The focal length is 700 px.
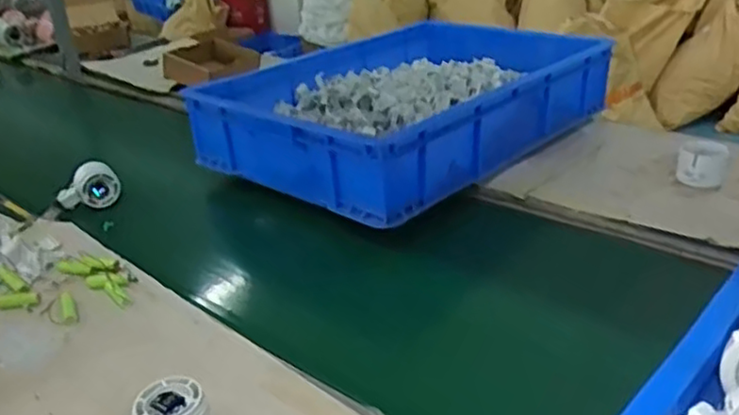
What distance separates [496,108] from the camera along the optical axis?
3.136 feet

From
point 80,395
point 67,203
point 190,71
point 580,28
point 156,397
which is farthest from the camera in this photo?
point 580,28

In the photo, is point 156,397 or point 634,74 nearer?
point 156,397

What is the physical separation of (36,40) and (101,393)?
136.3cm

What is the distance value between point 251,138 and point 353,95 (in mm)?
226

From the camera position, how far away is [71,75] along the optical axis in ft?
5.056

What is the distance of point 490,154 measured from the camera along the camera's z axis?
0.976 meters

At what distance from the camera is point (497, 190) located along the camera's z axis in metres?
0.940

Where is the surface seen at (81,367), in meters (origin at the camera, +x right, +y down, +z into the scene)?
(-0.273, 0.151, 0.667)

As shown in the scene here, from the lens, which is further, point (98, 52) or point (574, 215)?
point (98, 52)

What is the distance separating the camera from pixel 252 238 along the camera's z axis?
43.90 inches

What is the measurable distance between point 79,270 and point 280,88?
44.7cm

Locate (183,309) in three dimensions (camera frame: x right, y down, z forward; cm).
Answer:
(-20.1, 11.1, 76.2)

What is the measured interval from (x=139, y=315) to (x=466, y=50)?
0.855 metres

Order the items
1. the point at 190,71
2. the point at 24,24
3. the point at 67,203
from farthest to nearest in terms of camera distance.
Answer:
the point at 24,24, the point at 190,71, the point at 67,203

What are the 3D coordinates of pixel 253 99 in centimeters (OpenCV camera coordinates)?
(-17.9, -16.6, 108.1)

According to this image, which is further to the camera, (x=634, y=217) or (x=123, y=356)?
(x=634, y=217)

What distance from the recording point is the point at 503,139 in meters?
0.989

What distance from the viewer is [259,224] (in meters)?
1.077

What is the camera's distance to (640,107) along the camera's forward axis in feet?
9.040

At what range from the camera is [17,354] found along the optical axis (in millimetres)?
723

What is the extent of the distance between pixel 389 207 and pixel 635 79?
2.239m

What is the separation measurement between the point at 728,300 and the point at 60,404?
0.551 metres
